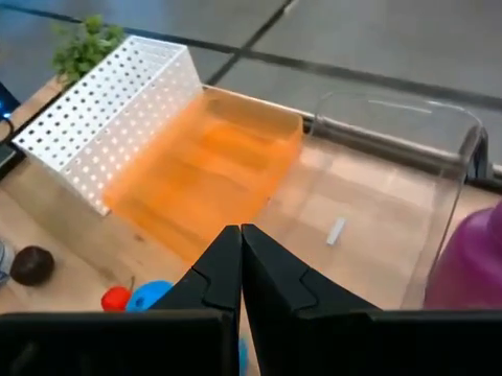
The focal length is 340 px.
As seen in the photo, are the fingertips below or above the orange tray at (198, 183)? The fingertips appear below the orange tray at (198, 183) in the photo.
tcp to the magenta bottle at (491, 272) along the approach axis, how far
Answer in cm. 10.1 cm ahead.
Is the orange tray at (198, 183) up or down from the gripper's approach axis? You'd move down.
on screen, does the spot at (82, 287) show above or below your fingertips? In the image, the spot at (82, 287) is below the fingertips.
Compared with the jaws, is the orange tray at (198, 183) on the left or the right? I'm going with left.
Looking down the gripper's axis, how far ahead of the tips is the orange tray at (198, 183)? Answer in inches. 16.0 in.
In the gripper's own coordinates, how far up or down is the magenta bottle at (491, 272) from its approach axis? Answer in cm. Go 8.2 cm down.
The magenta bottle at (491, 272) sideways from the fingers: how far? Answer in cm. Approximately 18.0 cm right.
